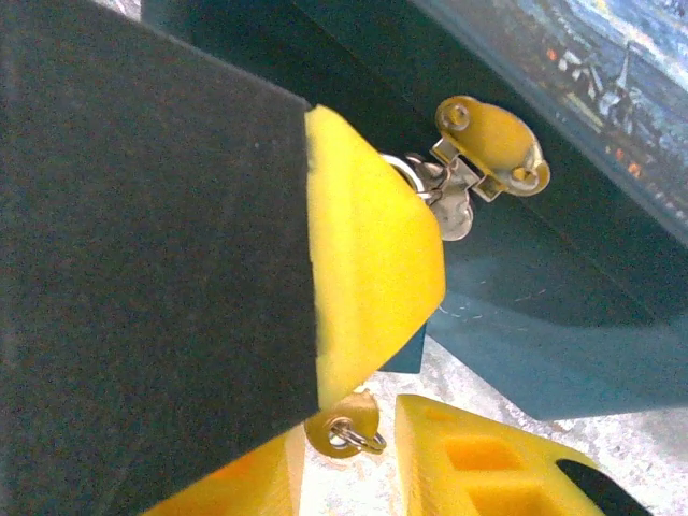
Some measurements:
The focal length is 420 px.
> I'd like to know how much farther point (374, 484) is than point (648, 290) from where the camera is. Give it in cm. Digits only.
9.0
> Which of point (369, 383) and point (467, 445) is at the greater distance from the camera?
point (369, 383)
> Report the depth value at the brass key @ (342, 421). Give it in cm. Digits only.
7.9
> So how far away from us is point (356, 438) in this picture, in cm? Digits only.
7.8
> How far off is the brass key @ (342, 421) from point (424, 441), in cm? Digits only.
1.6
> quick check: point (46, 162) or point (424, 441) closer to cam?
point (46, 162)
